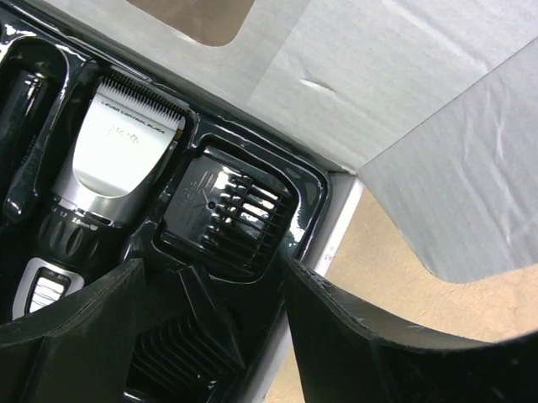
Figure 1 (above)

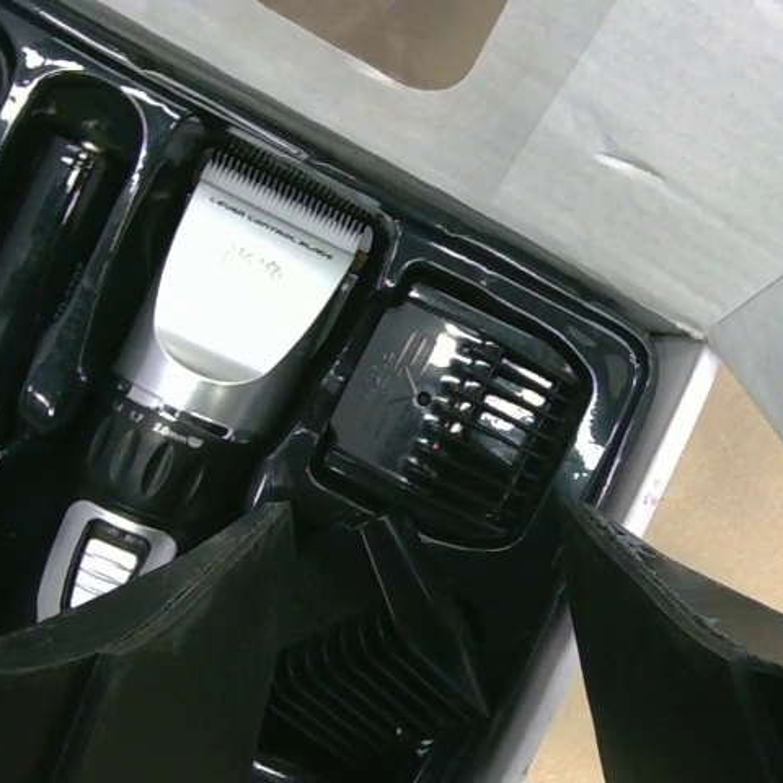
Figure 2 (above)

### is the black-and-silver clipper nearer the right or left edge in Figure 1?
left

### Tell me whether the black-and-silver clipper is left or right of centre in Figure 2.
left

